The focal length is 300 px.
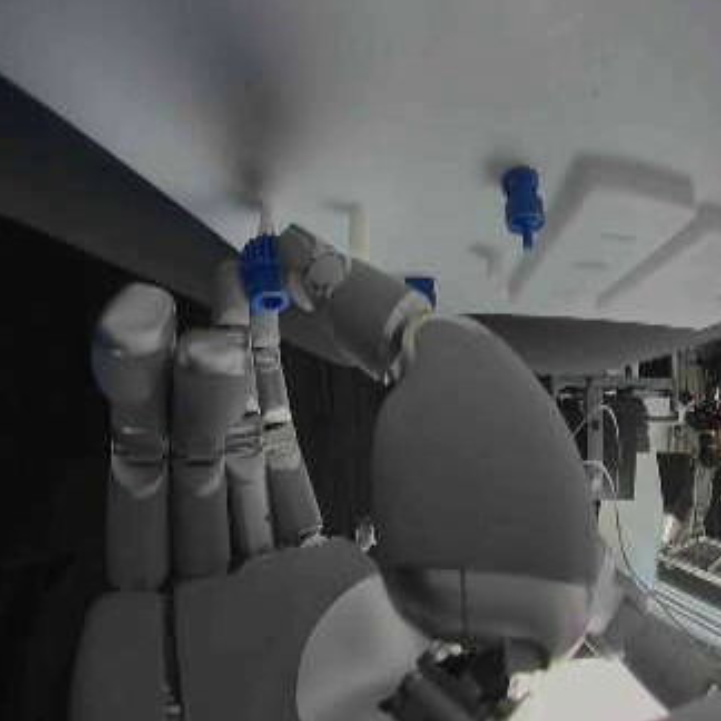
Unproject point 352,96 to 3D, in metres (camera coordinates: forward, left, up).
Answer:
(0.071, 0.001, 0.058)

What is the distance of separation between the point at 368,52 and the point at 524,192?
0.063 m

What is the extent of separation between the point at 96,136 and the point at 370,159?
0.333ft

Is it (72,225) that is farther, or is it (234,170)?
(72,225)

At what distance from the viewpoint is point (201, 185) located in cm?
10.7

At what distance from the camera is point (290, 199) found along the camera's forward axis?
0.119m

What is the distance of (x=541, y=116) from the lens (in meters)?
0.068

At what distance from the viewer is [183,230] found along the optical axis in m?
0.153

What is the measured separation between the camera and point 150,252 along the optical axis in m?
0.176

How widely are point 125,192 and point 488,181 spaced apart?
0.531 feet

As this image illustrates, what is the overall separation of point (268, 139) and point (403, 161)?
0.151ft

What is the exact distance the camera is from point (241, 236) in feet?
0.490

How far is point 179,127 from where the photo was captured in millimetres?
76

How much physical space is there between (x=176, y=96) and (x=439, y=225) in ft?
0.370

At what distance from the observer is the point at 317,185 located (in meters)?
0.110

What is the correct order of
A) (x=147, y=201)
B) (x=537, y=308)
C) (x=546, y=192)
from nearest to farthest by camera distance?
1. (x=546, y=192)
2. (x=147, y=201)
3. (x=537, y=308)

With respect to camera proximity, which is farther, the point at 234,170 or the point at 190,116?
the point at 234,170

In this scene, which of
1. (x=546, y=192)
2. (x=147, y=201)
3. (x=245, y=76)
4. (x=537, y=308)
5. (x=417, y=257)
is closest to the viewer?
(x=245, y=76)

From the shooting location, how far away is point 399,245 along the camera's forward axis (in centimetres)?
15.5

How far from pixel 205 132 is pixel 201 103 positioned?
12 millimetres

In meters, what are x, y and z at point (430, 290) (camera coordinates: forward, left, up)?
(0.188, -0.045, 0.036)

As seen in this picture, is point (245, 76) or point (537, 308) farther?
point (537, 308)

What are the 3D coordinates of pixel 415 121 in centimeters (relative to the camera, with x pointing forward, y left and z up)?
(7.9, -1.7, 5.7)
